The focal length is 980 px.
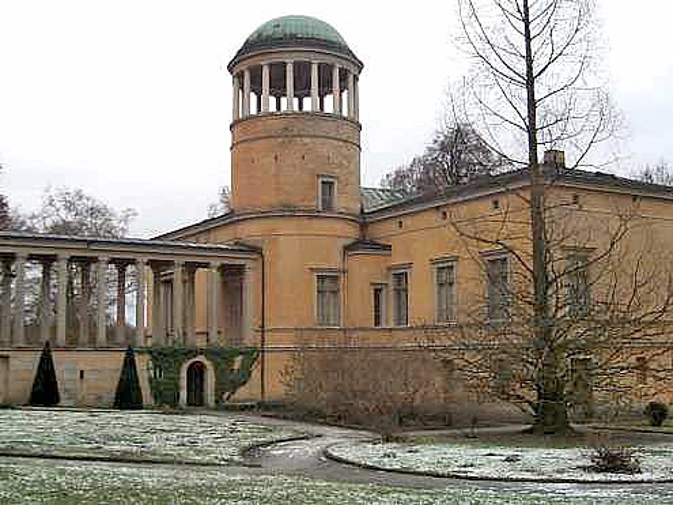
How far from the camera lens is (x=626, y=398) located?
1280 inches

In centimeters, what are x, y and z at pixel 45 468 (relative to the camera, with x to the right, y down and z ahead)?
(-516, 384, 1741)

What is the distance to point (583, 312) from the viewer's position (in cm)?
2571

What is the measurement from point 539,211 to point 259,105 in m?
21.1

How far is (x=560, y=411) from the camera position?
85.4ft

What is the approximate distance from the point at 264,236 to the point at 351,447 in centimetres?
1959

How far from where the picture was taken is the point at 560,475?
1808cm

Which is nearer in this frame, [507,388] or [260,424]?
[507,388]

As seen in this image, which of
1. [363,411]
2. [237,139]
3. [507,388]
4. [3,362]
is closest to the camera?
[507,388]

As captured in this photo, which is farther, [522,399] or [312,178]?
[312,178]

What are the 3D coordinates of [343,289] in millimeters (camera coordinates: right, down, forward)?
(293, 1580, 42250)

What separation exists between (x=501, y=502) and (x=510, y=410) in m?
20.6

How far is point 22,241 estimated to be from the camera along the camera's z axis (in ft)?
125

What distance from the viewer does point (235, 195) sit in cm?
4431

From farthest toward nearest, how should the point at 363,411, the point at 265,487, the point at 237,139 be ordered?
the point at 237,139 > the point at 363,411 > the point at 265,487

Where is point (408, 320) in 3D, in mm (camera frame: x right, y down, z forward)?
(2943, 2776, 40098)

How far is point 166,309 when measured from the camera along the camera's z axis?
1959 inches

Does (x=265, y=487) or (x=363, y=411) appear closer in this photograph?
(x=265, y=487)

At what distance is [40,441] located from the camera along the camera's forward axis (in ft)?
74.1

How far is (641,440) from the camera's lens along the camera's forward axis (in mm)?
26042

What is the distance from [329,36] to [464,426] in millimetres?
19747

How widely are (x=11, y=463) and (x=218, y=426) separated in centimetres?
1119

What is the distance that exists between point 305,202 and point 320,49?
665cm
